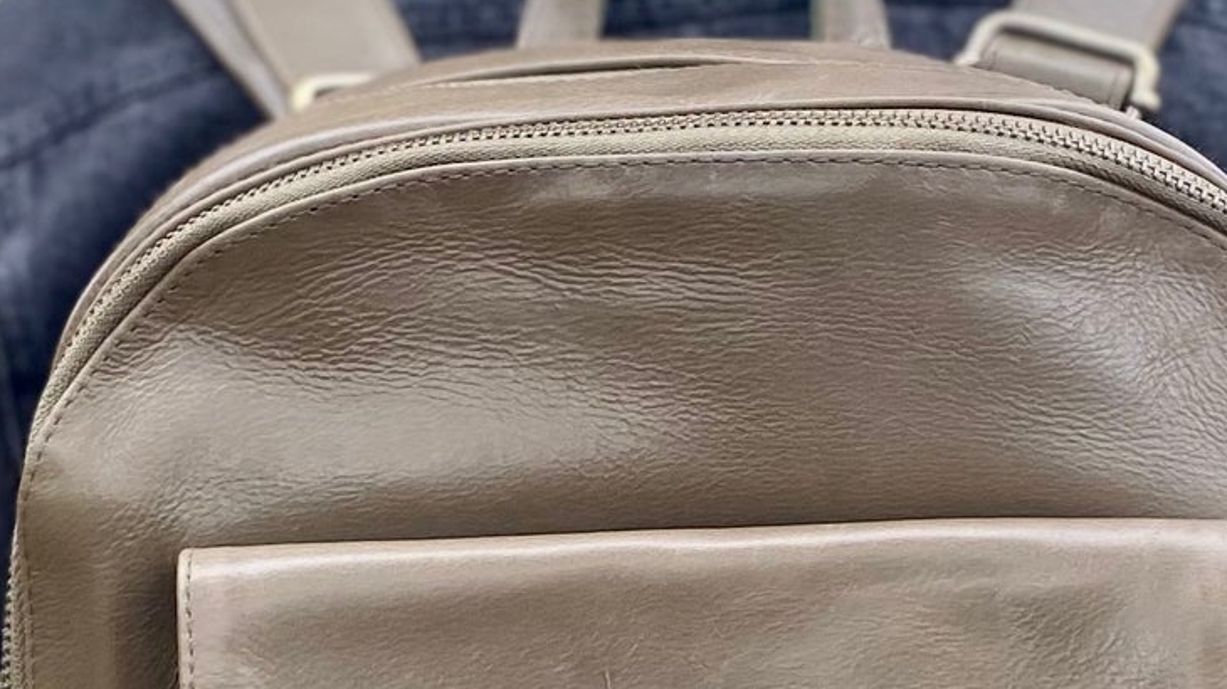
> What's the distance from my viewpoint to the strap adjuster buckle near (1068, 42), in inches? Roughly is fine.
Maybe 30 in.
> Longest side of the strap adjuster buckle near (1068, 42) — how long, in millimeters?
close to 40 mm
